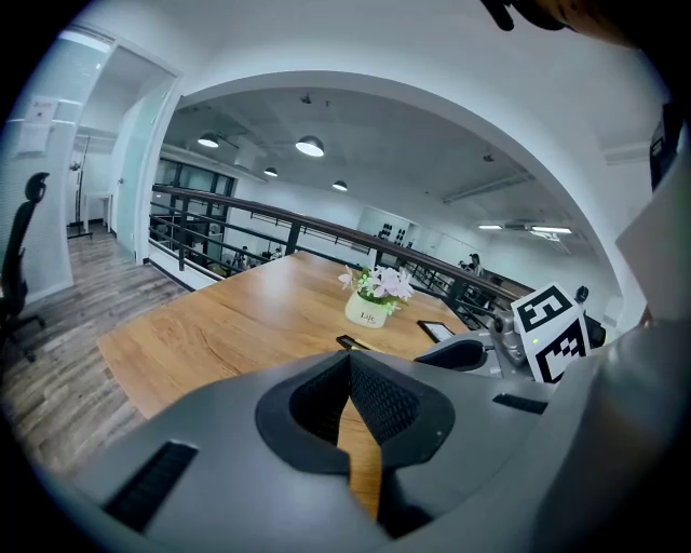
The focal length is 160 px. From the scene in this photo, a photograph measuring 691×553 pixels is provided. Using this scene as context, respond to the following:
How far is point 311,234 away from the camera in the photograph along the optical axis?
626.0 centimetres

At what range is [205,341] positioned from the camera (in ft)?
0.741

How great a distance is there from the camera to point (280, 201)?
19.158 feet

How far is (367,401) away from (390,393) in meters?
0.024

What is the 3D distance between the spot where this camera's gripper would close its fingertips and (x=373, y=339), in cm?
33.2

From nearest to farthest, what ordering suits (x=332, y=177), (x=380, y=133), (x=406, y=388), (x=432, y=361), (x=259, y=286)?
(x=406, y=388), (x=432, y=361), (x=259, y=286), (x=380, y=133), (x=332, y=177)

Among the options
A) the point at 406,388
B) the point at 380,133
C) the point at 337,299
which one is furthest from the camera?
the point at 380,133

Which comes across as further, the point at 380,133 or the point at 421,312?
the point at 380,133

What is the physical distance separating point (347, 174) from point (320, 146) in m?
3.003

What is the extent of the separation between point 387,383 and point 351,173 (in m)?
6.032

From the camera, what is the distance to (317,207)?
5800mm

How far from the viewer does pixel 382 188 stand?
5094 mm

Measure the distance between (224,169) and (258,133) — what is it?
1765 mm

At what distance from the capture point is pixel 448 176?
11.961ft

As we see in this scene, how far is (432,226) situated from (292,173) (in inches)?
215.77

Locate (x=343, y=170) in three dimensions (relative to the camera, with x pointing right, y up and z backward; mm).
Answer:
(-89, 3561, -4966)

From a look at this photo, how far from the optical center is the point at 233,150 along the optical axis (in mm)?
3380

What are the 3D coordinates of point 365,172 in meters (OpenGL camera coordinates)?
(0.633, 3.438, -4.901)

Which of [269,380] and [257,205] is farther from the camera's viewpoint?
[257,205]

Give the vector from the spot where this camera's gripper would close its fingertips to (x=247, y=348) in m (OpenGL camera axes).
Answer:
(-0.189, -0.081, -0.148)

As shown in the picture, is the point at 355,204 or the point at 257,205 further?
the point at 355,204

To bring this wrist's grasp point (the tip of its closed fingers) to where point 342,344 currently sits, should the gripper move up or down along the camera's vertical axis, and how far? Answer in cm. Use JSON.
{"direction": "down", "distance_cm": 10.8}

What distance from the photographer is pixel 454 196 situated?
444.4 centimetres

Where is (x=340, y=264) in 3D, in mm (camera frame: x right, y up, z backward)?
(-38, 70, -1041)

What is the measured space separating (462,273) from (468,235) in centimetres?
582.4

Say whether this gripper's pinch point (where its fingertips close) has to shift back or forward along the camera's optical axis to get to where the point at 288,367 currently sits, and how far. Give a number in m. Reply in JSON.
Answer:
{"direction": "back", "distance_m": 0.030}

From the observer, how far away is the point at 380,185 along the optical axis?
504.1 cm
